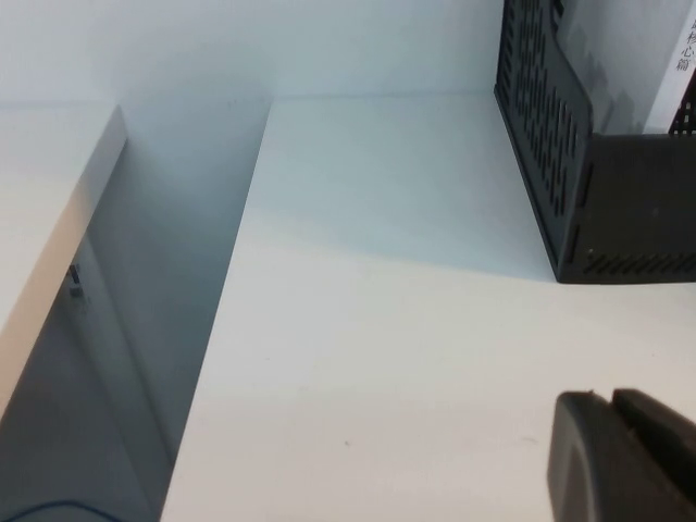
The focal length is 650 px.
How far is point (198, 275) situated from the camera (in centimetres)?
71.9

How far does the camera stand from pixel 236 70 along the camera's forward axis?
1.850ft

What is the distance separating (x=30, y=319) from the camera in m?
0.398

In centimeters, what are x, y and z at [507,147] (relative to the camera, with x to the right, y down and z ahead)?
(12.7, -9.5, 51.1)

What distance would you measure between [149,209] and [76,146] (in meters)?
0.140

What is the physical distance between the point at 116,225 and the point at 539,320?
468 mm

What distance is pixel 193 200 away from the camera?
0.654 metres

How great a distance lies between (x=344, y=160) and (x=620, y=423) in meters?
0.426

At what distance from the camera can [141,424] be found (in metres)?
0.742

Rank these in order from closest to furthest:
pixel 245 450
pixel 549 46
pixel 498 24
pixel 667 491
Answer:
pixel 667 491 → pixel 245 450 → pixel 549 46 → pixel 498 24

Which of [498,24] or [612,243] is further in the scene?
[498,24]

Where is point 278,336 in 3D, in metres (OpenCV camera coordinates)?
(-0.036, 0.037, 0.359)

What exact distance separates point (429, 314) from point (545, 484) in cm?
11.5

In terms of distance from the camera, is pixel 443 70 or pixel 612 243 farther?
pixel 443 70

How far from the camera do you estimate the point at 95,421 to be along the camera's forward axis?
735mm

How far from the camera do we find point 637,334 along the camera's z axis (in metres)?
0.350

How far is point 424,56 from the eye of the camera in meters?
0.554

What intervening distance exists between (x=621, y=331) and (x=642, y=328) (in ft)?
0.036

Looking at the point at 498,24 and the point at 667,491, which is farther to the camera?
the point at 498,24

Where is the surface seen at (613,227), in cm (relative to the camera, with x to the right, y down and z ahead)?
(14.8, -2.3, 36.3)

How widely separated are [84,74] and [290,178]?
0.737 ft

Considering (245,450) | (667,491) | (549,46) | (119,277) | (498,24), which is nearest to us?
(667,491)

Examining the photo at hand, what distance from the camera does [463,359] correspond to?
341 millimetres
